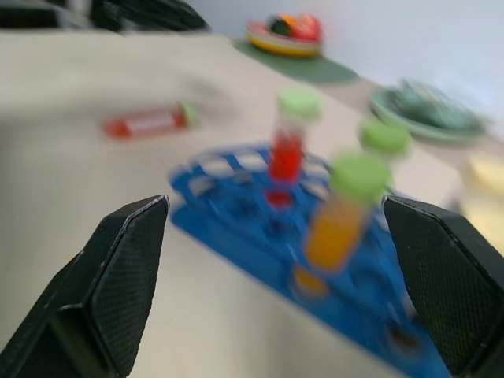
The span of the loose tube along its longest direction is 106 millimeters.
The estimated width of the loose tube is 32 millimeters.
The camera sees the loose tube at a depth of 380 millimeters.
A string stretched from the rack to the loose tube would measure 219 millimeters.
